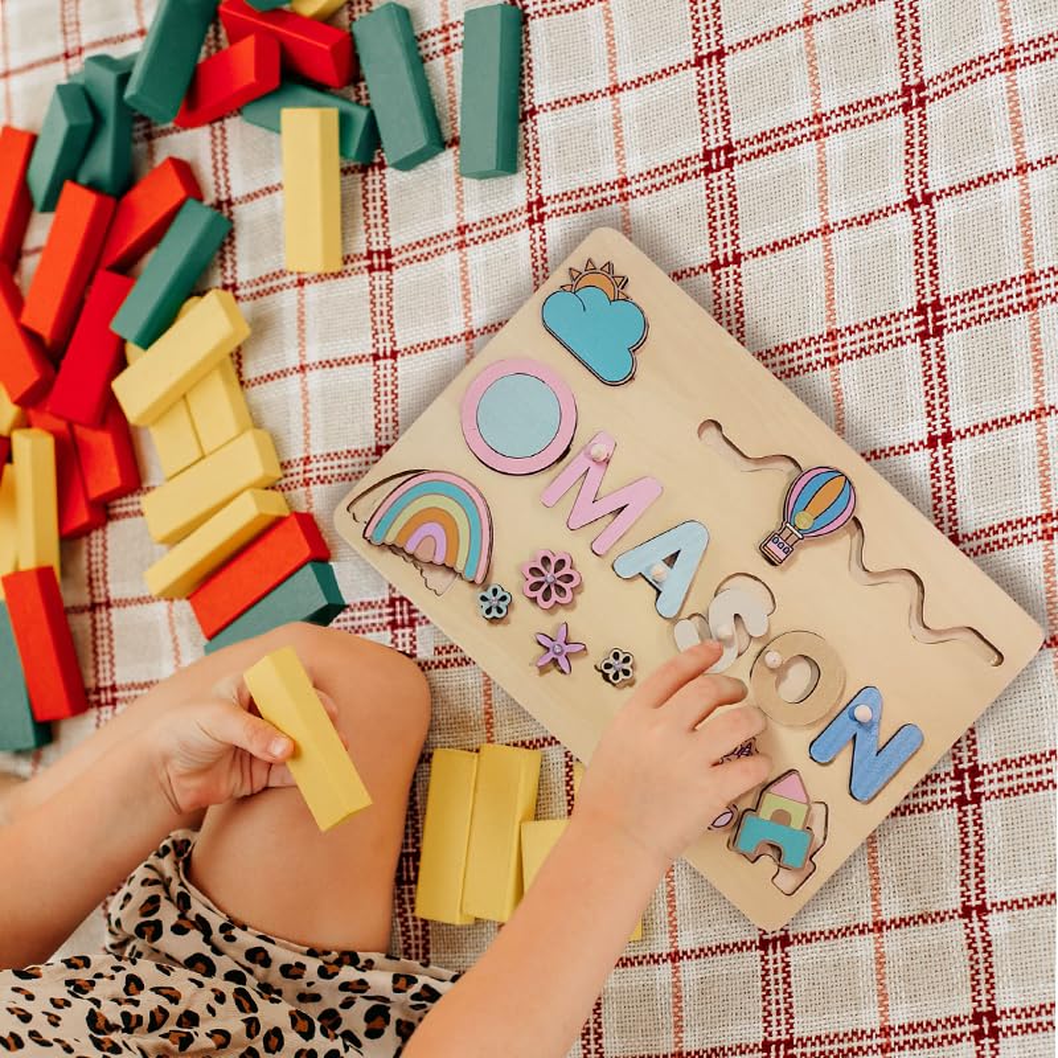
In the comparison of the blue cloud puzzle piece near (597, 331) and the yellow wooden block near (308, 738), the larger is the yellow wooden block.
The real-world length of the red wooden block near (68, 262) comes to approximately 0.08 meters.
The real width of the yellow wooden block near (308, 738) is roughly 0.02 meters.
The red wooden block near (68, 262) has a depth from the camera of 0.84 meters.
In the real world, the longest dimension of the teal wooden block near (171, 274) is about 0.07 meters.
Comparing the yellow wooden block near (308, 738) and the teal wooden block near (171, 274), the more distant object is the teal wooden block.
